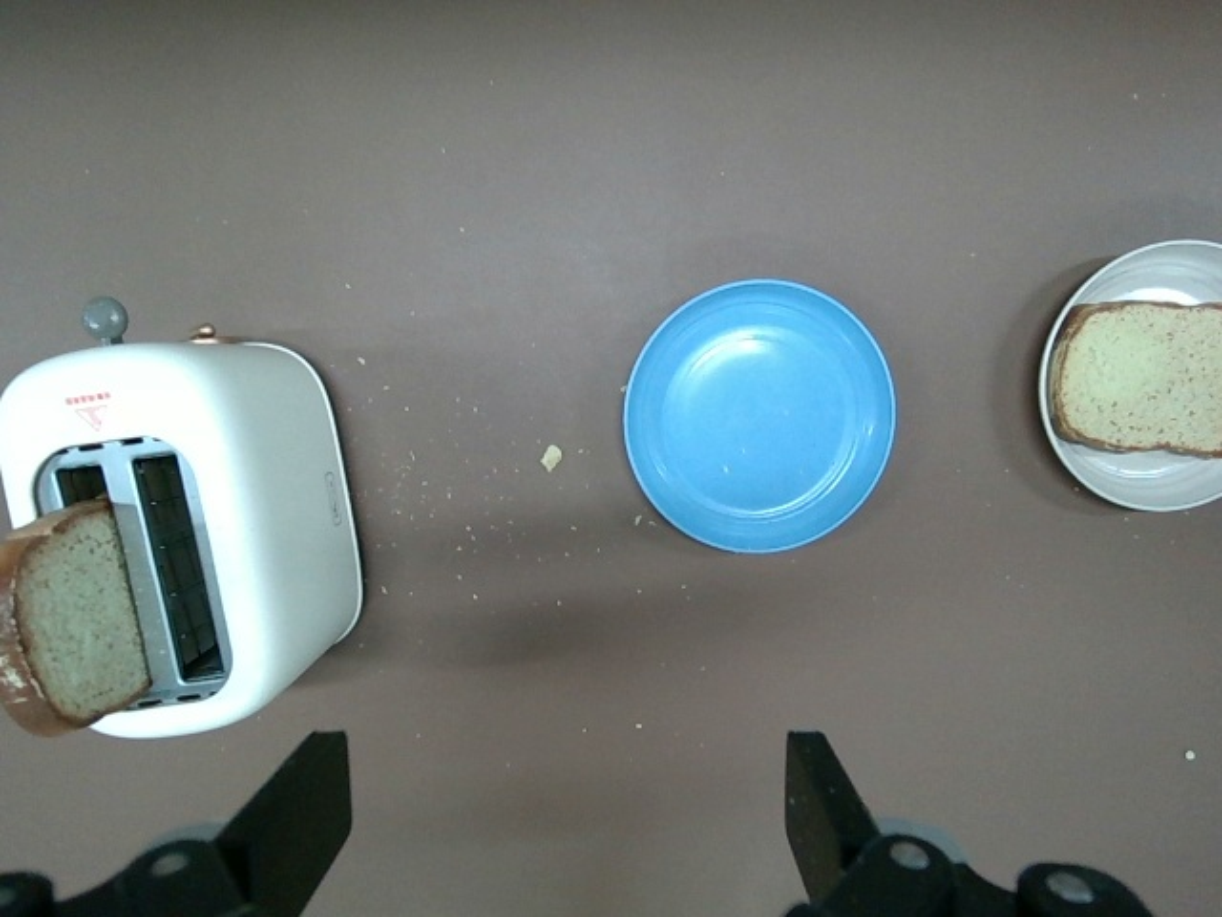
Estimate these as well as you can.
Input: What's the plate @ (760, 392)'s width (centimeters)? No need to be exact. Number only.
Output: 20
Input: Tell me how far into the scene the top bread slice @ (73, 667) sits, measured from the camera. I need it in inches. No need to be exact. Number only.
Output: 14
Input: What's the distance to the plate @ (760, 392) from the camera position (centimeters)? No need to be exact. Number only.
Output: 55
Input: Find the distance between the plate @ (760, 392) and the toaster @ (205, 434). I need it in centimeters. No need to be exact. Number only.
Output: 36
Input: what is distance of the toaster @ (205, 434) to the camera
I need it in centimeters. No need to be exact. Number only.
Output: 39
